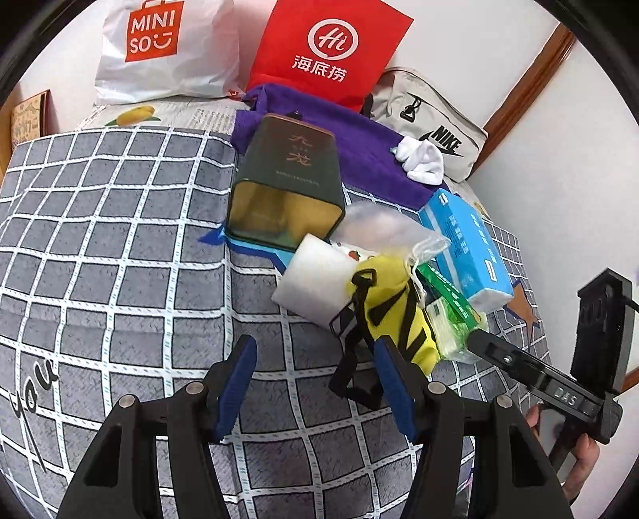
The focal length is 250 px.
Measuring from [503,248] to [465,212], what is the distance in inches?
10.99

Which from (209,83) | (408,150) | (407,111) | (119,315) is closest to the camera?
(119,315)

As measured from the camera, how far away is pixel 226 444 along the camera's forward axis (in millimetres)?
108

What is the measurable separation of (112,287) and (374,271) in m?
0.182

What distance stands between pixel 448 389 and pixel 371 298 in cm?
8.1

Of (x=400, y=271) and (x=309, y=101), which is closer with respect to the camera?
(x=400, y=271)

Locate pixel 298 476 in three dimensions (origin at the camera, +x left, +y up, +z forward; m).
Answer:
(0.011, -0.121, 0.113)

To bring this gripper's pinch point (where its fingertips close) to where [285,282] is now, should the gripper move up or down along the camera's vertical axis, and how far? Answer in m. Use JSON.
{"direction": "up", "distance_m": 0.032}

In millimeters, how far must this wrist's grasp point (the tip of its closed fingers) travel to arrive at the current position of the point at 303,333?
39

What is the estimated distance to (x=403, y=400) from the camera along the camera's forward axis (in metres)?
0.075

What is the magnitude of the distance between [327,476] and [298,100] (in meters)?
0.498

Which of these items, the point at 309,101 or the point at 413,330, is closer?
the point at 413,330

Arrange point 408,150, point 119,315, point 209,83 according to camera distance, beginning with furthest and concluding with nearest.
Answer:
point 408,150 → point 209,83 → point 119,315

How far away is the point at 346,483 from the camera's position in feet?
0.391

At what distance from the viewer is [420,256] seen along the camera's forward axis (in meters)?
0.168

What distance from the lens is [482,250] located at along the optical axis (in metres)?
0.238

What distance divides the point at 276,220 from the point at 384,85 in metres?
0.466

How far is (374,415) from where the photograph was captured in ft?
0.513

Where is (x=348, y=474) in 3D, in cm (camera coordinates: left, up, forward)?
(-2.2, -13.1, 12.4)

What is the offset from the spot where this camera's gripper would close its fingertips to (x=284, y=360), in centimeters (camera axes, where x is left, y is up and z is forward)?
(2.0, -2.0, 2.3)

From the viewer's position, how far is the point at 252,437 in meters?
0.116

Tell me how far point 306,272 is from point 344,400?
92 millimetres

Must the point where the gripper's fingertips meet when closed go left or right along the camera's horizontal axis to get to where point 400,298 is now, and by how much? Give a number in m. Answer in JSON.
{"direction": "right", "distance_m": 0.055}

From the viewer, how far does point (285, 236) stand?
0.190 m

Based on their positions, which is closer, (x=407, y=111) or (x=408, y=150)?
(x=408, y=150)

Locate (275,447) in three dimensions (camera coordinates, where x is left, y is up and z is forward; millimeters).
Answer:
(23, -100, 119)

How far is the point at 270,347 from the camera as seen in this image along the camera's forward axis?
15.4 cm
